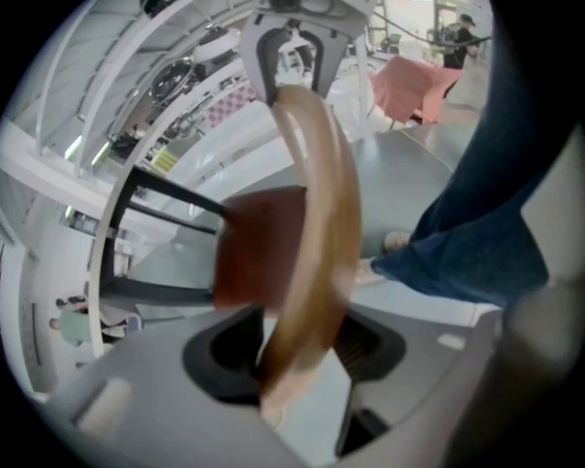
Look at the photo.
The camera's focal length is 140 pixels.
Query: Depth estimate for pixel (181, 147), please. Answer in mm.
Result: 1214 millimeters, roughly.
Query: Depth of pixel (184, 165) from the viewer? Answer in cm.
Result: Estimated at 96.8 centimeters.
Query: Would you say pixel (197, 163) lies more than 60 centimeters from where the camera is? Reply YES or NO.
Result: YES
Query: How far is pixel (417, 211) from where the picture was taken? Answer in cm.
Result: Approximately 62.0 centimeters.
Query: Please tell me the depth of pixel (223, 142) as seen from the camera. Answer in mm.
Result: About 790 millimeters.
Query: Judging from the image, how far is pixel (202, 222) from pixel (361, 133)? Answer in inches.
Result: About 61.8 inches, straight-line.
